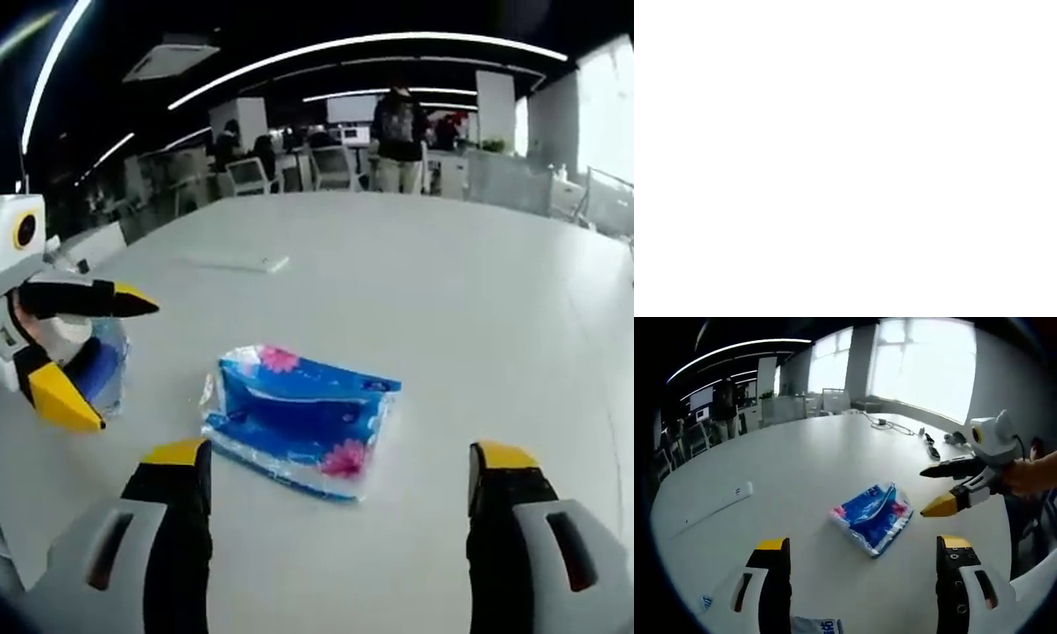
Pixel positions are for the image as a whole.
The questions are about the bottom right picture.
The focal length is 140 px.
* **camera range to the surface at (821, 561):** 17 centimetres.
* **farther from viewpoint the white table located at (799, 459) vs the blue tissue pack located at (871, 519):** The white table.
* **the surface at (904, 409) vs the surface at (974, 455) depth delta:** 169 centimetres.
* **the blue tissue pack located at (871, 519) → the white table located at (799, 459) length:** 30 centimetres.
